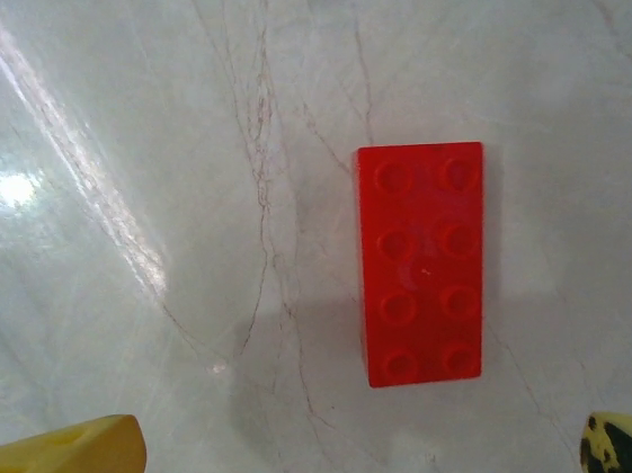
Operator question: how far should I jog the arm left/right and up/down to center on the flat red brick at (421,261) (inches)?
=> 0.6 in right, 1.0 in up.
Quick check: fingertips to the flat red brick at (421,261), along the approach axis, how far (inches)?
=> 1.4 in.
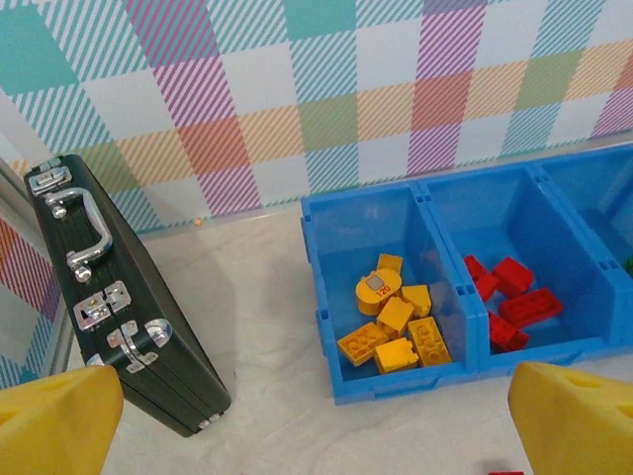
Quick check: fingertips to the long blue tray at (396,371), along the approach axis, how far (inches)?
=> 10.3 in.
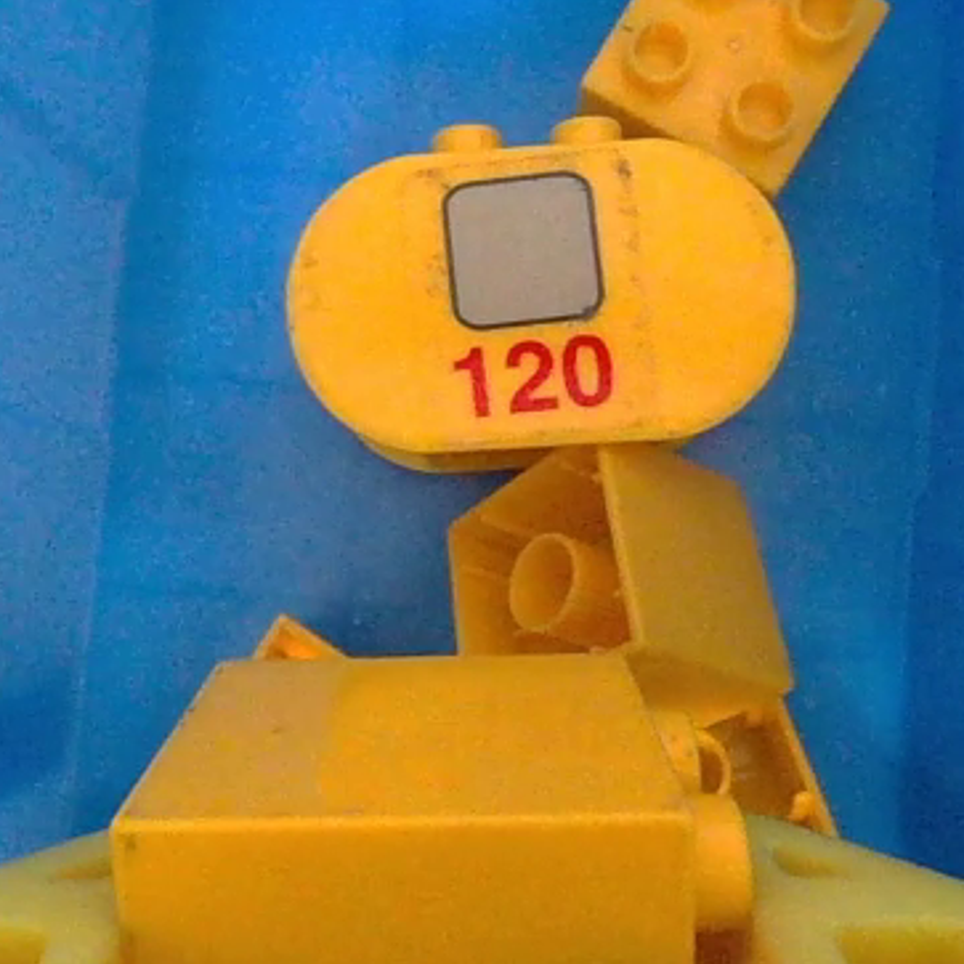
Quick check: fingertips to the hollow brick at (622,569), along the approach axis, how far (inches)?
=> 1.5 in.
